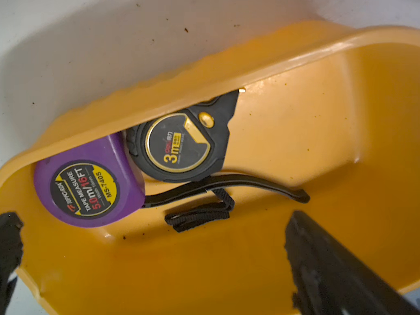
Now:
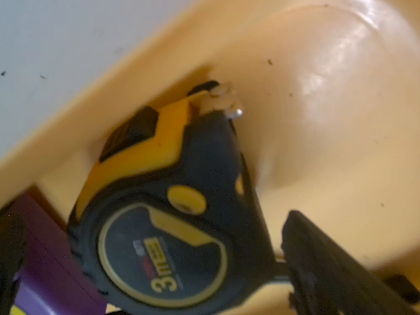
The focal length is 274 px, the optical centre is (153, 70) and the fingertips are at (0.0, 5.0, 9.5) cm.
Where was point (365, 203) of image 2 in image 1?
[299, 147]
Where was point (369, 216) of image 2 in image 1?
[300, 155]
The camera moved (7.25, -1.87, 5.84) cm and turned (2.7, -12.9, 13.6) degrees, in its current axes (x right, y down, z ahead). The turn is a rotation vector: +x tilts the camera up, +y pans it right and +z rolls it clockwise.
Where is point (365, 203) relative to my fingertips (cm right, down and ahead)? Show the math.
Match in image 1: (299, 147)
Lens distortion: small
Corrected for the turn = (299, 147) rotated by (-2.7, 12.9, -13.6) degrees = (413, 124)
Disparity in y = 124 - 203 = -79 px
Pixels from centre = 124 - 70 = 54 px
Depth = (focal length * move down - pixels from centre * move ahead) / disparity = (274 * (-1.87) - 54 * 5.84) / (-79) = (-512.38 - 315.36) / (-79) = -827.74 / (-79) = 10.5 cm
Right of the camera: about 8.2 cm
Down from the camera: about 4.8 cm
Offset = (right, down, depth) - fingertips = (8.2, 4.8, 10.5) - (0.0, 5.0, 9.5) = (8.2, -0.2, 1.0) cm
Between the fingers? no
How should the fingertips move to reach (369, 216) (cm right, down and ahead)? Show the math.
Match in image 1: (300, 155)
Lens distortion: small
Corrected for the turn = (300, 155) rotated by (-2.7, 12.9, -13.6) degrees = (417, 133)
Disparity in y = 133 - 216 = -83 px
Pixels from centre = 133 - 70 = 63 px
Depth = (focal length * move down - pixels from centre * move ahead) / disparity = (274 * (-1.87) - 63 * 5.84) / (-83) = (-512.38 - 367.92) / (-83) = -880.3 / (-83) = 10.6 cm
Right of the camera: about 8.4 cm
Down from the camera: about 5.3 cm
Offset = (right, down, depth) - fingertips = (8.4, 5.3, 10.6) - (0.0, 5.0, 9.5) = (8.4, 0.3, 1.1) cm
Between the fingers? no
